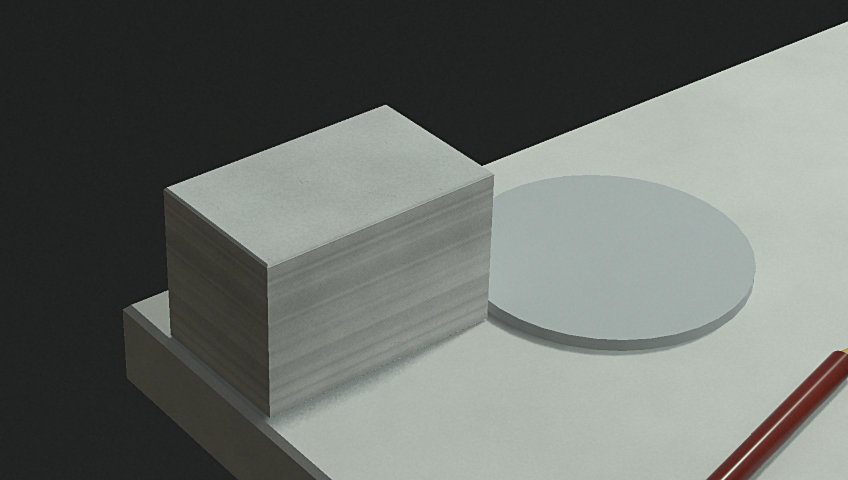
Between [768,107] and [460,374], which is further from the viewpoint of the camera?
[768,107]

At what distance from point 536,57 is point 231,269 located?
78.09 inches

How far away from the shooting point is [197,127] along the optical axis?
2410 millimetres

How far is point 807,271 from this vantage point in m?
0.68

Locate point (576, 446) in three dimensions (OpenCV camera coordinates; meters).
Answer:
(0.043, 0.058, 0.608)

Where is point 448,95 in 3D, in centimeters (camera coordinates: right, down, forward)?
(2.8, -16.5, 248.3)

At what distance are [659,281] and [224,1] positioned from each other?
80.43 inches

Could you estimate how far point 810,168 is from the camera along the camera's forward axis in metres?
0.74

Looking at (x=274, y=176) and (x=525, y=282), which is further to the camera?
(x=525, y=282)

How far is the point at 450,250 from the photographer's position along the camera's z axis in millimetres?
632

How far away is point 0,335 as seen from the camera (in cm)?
207.4

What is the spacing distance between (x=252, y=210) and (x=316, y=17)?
204.6 cm

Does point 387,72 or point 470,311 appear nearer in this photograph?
point 470,311

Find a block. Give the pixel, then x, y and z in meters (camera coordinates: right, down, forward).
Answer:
(328,257), at (-0.026, 0.005, 0.600)

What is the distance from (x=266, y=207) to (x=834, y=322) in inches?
7.07

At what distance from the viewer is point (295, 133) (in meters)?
2.40

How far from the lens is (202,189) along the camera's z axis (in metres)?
0.62

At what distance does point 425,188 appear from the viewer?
2.037 feet
